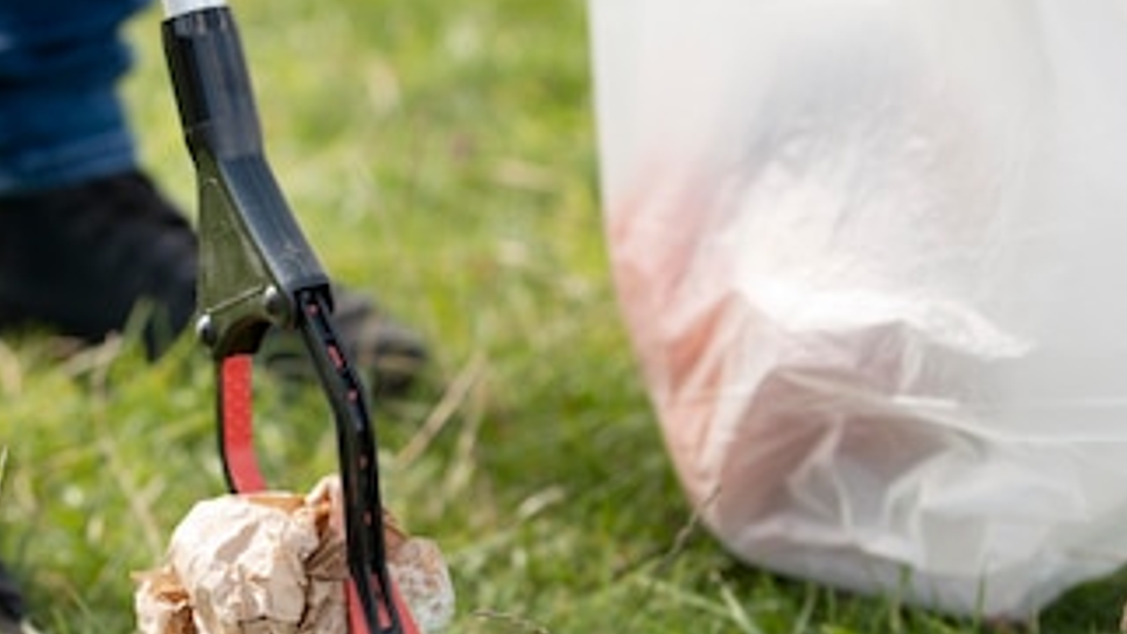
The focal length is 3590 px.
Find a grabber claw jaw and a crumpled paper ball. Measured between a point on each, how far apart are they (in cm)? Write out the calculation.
Grabber claw jaw: at (260, 302), depth ≈ 123.4 cm
Crumpled paper ball: at (278, 611), depth ≈ 120.4 cm
Gap across the image ≈ 10.6 cm
Depth gap = 123.4 - 120.4 = 3.0 cm
Straight-line distance = √(gap across the image² + depth gap²) = √(10.6² + 3.0²) = 11.0 cm
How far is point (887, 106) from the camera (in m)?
1.44
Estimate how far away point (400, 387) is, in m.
1.75
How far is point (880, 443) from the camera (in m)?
1.50
